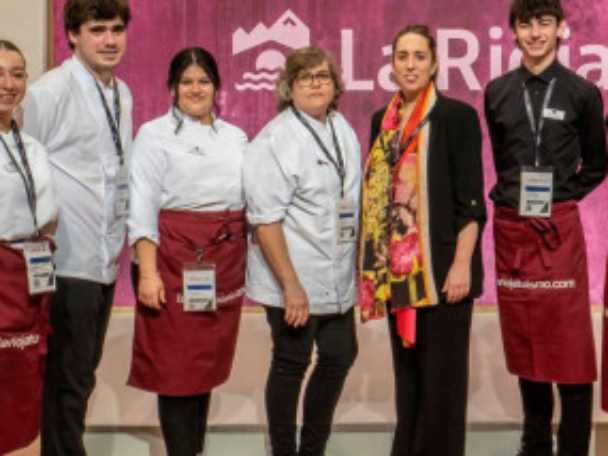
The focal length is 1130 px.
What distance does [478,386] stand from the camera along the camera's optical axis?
4.31m

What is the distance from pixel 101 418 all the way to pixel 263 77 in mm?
2024

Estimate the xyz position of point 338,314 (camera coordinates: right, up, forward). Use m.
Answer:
(0.11, -0.28, 3.67)

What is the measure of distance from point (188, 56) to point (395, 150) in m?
0.70

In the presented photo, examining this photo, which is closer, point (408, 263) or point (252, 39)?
point (408, 263)

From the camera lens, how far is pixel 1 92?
3.04 meters

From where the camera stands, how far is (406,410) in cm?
358

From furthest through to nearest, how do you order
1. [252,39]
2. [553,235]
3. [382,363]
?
1. [252,39]
2. [382,363]
3. [553,235]

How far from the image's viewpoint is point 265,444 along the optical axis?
398 centimetres

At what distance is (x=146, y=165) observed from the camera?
11.5 ft

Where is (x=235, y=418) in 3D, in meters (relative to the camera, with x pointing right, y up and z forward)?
(-0.24, -0.69, 4.08)

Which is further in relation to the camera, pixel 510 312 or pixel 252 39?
pixel 252 39

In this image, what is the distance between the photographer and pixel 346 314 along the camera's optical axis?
3.72 meters

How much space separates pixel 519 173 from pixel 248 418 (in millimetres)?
1373

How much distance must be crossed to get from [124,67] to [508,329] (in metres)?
2.66

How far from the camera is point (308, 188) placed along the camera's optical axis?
11.8 ft

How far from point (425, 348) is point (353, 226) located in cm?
48

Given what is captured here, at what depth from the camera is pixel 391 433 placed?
3.93 metres

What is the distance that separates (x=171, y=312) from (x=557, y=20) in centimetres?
149

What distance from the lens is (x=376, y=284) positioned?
354cm

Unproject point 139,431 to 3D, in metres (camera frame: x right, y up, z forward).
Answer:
(-0.57, -0.72, 4.02)

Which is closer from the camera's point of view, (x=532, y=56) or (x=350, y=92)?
(x=532, y=56)

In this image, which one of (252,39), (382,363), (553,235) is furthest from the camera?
(252,39)
